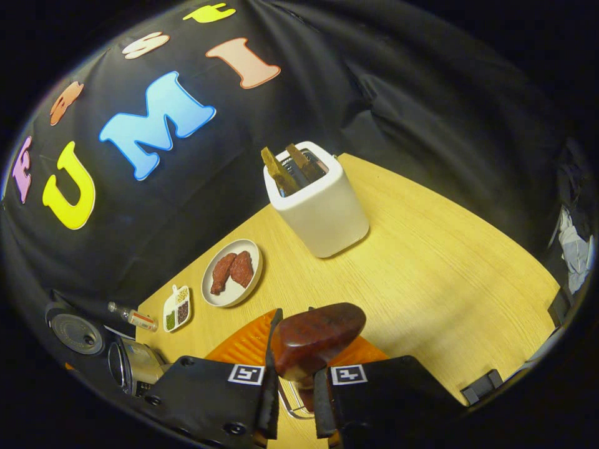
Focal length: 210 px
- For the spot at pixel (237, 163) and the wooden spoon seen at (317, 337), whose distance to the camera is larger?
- the spot at pixel (237, 163)
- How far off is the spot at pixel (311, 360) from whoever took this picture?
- approximately 6.5 cm
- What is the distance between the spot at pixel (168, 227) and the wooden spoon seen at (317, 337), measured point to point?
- approximately 76.7 cm
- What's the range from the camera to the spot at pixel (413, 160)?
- approximately 66.5 cm
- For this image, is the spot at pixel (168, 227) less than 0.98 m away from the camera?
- yes
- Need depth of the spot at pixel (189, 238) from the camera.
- approximately 69.6 cm
